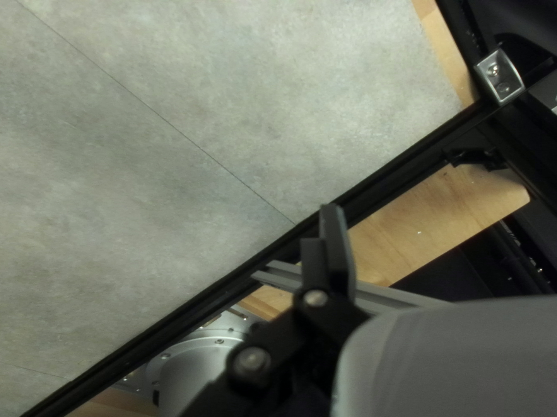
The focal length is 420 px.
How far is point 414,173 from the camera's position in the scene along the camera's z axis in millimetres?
306

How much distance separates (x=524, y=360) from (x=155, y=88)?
0.239m

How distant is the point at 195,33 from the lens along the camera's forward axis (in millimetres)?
236

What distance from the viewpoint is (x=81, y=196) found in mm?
297

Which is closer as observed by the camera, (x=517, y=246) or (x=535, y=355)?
(x=535, y=355)

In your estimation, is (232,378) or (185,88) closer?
(232,378)

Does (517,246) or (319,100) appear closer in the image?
(319,100)

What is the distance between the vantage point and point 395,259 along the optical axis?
39.9cm

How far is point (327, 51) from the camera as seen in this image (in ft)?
0.828

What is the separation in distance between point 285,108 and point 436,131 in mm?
114

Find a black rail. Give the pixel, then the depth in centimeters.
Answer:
(194, 309), 38.1 centimeters

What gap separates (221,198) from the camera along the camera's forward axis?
31.6 centimetres

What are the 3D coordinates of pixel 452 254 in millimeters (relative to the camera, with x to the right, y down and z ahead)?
(225, 59, 525)

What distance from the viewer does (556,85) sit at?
25.7cm

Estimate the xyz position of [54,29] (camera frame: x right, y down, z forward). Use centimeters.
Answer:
(-11.6, -9.3, 22.6)

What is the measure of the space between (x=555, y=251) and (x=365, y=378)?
1.649 feet

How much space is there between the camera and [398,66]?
26.5 centimetres

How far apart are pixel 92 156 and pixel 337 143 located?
164mm
